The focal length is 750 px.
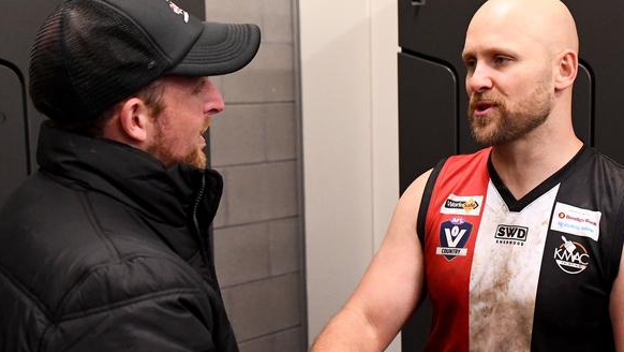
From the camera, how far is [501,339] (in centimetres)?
155

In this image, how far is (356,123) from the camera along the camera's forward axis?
2.93 m

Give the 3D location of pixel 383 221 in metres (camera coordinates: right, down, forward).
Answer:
(0.27, 0.17, 2.88)

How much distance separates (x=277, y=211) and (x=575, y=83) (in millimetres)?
1354

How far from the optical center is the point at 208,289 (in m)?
1.09

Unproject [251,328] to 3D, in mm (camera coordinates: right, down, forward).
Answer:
(-233, 588, 2904)

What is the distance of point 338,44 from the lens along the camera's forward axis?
2877mm

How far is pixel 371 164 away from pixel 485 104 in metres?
1.35

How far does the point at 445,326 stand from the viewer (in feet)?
5.40

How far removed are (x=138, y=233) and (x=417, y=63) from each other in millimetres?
1340

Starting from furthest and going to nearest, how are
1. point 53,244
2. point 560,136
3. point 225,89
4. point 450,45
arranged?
point 225,89 > point 450,45 > point 560,136 > point 53,244

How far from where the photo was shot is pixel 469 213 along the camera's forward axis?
1.65 meters

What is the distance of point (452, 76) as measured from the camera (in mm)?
2139

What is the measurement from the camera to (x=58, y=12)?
1124 mm

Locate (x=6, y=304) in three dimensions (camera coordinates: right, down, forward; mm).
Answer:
(-414, 174, 1029)

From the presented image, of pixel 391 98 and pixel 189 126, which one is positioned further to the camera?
pixel 391 98

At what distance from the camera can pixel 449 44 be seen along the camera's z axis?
2.13m

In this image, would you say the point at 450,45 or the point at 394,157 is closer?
the point at 450,45

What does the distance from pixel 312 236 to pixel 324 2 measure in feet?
3.01

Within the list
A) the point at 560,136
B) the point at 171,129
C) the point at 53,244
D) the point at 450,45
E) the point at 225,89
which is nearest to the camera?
the point at 53,244

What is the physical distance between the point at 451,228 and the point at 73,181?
85cm

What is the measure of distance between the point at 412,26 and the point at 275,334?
139 cm

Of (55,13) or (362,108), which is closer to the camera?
(55,13)
